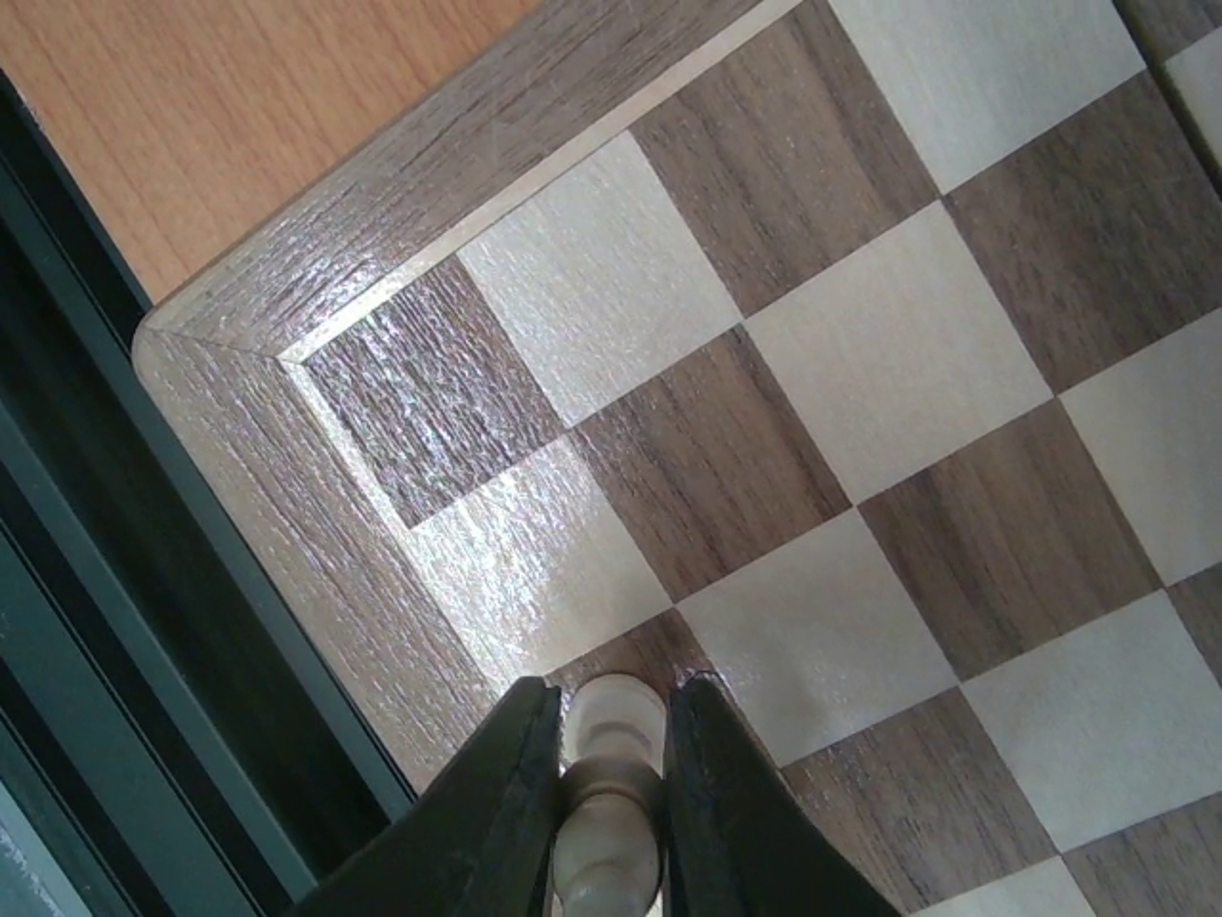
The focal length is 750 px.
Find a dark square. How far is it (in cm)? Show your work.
Position in the image: (711, 469)
Edges: (654, 378), (761, 554)
Apparent size = sqrt((761 - 654)**2 + (554 - 378)**2) = 206 px
Actual size ~ 3.0 cm
Depth = focal length * actual size / apparent size = 750 * 3.0 / 206 = 10.9 cm
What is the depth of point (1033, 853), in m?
0.110
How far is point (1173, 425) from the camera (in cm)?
9.7
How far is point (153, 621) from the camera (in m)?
0.162
